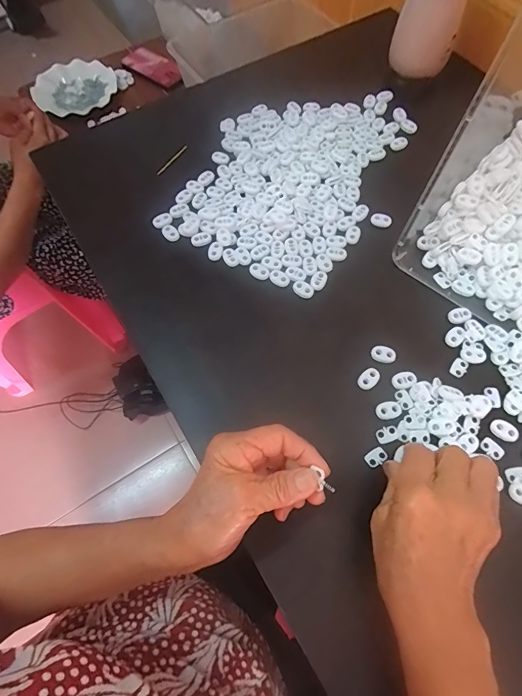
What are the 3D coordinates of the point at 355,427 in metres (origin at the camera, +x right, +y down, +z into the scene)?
(0.085, 0.071, 0.335)

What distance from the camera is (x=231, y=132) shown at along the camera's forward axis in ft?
1.593

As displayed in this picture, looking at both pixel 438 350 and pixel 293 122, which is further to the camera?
pixel 293 122

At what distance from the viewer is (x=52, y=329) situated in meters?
1.258

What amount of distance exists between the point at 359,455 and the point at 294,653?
0.339 metres

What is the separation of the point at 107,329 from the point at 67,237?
376mm

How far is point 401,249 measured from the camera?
1.294ft

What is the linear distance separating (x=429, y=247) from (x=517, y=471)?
228mm

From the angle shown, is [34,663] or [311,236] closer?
[34,663]

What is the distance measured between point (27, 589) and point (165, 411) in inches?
32.19

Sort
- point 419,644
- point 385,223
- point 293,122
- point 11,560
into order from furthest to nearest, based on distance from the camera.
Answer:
1. point 293,122
2. point 385,223
3. point 11,560
4. point 419,644

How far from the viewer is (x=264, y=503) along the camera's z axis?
250mm

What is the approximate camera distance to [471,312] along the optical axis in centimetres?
37.1

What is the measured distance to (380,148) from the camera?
468 mm

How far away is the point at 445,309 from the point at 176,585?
0.390 meters

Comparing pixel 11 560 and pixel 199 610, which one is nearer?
pixel 11 560

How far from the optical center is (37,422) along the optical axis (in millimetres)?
1476

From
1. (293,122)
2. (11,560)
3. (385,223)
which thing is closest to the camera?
(11,560)

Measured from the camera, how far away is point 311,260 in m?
0.401

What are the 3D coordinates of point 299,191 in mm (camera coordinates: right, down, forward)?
(44, -180, 429)

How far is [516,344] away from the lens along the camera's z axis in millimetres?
352

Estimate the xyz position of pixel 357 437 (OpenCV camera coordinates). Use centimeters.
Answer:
(8.5, 7.9, 33.2)

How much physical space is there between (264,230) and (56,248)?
23.57 inches
